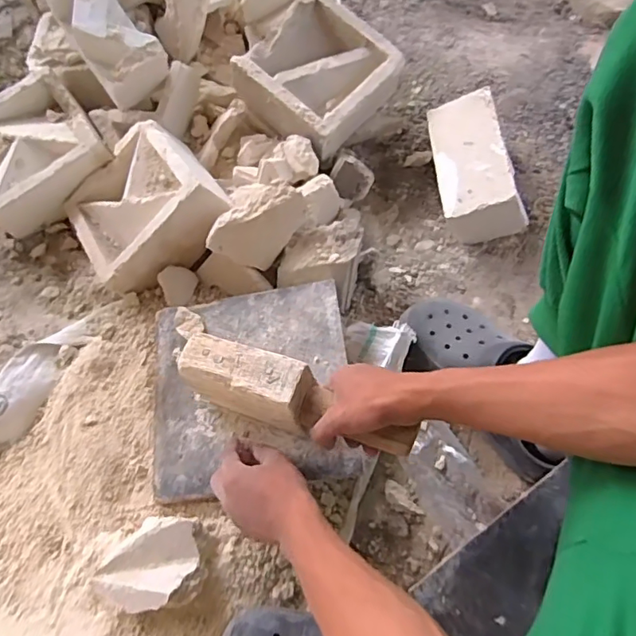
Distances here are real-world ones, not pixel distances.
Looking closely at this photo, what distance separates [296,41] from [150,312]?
1.603ft

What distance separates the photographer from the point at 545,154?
0.869m

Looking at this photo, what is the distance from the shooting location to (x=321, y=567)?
16.13 inches

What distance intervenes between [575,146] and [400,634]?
0.358 m

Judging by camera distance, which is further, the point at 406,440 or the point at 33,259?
the point at 33,259

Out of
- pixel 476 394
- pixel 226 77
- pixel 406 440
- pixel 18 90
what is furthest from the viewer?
pixel 226 77

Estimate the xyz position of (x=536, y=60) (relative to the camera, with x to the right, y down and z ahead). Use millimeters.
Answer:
(405, -478, 967)

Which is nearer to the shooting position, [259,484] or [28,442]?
[259,484]

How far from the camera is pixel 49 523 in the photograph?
612mm

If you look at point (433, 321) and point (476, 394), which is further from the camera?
point (433, 321)

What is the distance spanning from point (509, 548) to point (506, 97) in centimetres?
72.9

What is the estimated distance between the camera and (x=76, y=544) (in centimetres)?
59.7

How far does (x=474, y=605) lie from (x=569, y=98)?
2.769 ft

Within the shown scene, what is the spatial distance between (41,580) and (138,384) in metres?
0.234

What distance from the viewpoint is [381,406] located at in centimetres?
48.5

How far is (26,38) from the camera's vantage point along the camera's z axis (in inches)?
40.47

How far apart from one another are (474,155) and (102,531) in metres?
0.683

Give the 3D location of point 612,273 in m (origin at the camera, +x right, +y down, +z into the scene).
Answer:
(0.217, -0.034, 0.399)

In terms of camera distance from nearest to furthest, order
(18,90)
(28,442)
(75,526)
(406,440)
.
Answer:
(406,440) → (75,526) → (28,442) → (18,90)

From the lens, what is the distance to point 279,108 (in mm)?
796

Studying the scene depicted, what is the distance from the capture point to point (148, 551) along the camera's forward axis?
0.553 meters

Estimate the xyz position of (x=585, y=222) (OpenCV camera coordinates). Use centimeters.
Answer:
(20.6, -7.5, 41.3)

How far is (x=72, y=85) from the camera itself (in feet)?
2.775
